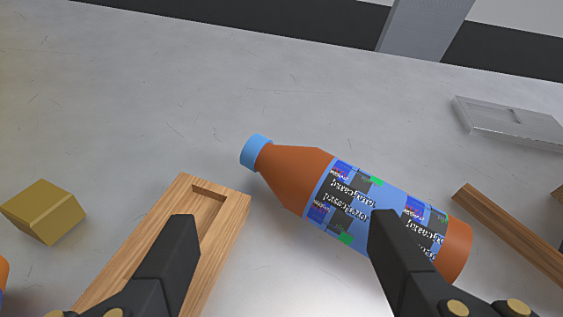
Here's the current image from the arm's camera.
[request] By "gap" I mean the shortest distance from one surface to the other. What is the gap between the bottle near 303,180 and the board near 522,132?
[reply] Around 8 in
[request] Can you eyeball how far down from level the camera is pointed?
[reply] Around 45°
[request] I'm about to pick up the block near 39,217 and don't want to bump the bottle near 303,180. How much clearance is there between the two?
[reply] Around 4 in
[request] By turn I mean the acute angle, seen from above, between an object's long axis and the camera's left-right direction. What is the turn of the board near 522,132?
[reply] Around 8°
